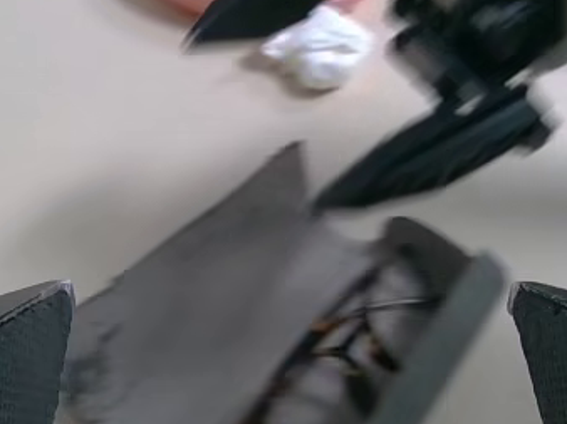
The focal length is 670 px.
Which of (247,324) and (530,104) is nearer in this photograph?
(530,104)

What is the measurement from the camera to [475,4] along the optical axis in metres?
0.22

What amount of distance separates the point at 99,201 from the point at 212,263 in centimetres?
6.6

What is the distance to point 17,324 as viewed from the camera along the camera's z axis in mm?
78

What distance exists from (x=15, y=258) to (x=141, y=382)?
83 mm

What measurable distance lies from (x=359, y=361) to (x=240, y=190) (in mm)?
98

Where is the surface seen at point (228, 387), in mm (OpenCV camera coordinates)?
(-20, 65, 239)

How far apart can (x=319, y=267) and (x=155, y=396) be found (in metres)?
0.09

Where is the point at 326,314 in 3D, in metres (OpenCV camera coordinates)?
(0.017, 0.042, 0.270)

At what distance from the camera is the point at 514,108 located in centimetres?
21.9

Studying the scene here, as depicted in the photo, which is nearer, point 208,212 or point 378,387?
point 378,387

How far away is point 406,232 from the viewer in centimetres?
28.2

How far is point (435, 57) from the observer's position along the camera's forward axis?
0.23 meters

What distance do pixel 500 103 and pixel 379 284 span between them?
95 millimetres

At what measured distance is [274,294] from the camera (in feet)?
0.90

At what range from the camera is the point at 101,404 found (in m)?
0.23

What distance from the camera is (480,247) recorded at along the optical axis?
0.31 metres

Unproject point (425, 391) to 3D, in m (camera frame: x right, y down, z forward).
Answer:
(0.050, 0.063, 0.233)

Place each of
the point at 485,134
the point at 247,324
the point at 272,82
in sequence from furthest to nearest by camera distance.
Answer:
1. the point at 272,82
2. the point at 247,324
3. the point at 485,134

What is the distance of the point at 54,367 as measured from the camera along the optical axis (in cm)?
9.1

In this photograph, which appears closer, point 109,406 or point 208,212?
point 109,406

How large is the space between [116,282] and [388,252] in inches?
4.59

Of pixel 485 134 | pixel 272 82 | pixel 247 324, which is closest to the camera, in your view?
pixel 485 134
